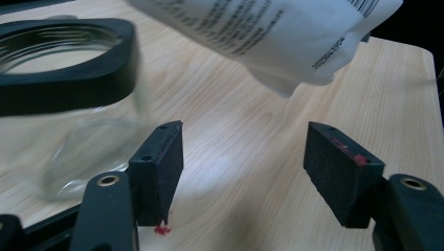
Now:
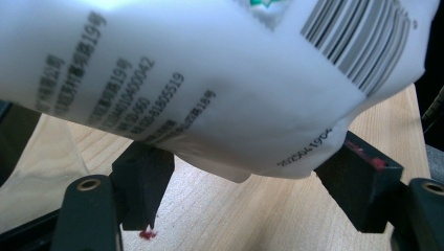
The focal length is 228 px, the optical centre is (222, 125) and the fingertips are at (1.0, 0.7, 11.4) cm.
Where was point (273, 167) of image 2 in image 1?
[310, 70]
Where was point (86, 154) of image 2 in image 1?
[155, 104]
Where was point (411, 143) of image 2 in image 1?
[425, 103]
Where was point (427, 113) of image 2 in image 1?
[442, 74]
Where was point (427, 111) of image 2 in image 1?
[442, 72]
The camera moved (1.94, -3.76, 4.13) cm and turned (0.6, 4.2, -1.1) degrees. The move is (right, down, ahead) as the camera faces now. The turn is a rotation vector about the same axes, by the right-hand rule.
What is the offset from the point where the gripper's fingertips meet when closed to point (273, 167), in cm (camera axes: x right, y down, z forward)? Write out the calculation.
Match in image 1: (310, 70)
Lens distortion: small
Corrected for the turn = (310, 70) rotated by (-0.6, -4.2, 1.1) degrees = (292, 75)
Disparity in y = 75 - 167 = -92 px
Pixels from centre = 75 - 125 = -50 px
Depth = (focal length * move down - pixels from centre * move ahead) / disparity = (228 * (-3.76) - (-50) * 4.13) / (-92) = (-857.28 - (-206.5)) / (-92) = -650.78 / (-92) = 7.1 cm
Right of the camera = (x - centre x) * depth / focal length = (273 - 222) * 7.1 / 228 = 1.6 cm
Down from the camera = (y - centre y) * depth / focal length = (167 - 125) * 7.1 / 228 = 1.3 cm
Offset = (right, down, depth) - fingertips = (1.6, 1.3, 7.1) - (1.0, 0.7, 11.4) = (0.6, 0.6, -4.3) cm
Would the fingertips close on that exact spot? maybe
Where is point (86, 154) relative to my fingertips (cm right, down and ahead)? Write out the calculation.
Match in image 1: (155, 104)
Lens distortion: small
Corrected for the turn = (155, 104) rotated by (-0.6, -4.2, 1.1) degrees = (137, 104)
Disparity in x = 137 - 86 = 51 px
Pixels from centre = 137 - 222 = -85 px
Depth = (focal length * move right - pixels from centre * move ahead) / disparity = (228 * 1.94 - (-85) * 4.13) / 51 = (442.32 - (-351.05)) / 51 = 793.37 / 51 = 15.6 cm
Right of the camera = (x - centre x) * depth / focal length = (86 - 222) * 15.6 / 228 = -9.3 cm
Down from the camera = (y - centre y) * depth / focal length = (154 - 125) * 15.6 / 228 = 2.0 cm
Offset = (right, down, depth) - fingertips = (-9.3, 2.0, 15.6) - (1.0, 0.7, 11.4) = (-10.3, 1.3, 4.2) cm
Would the fingertips close on that exact spot? no
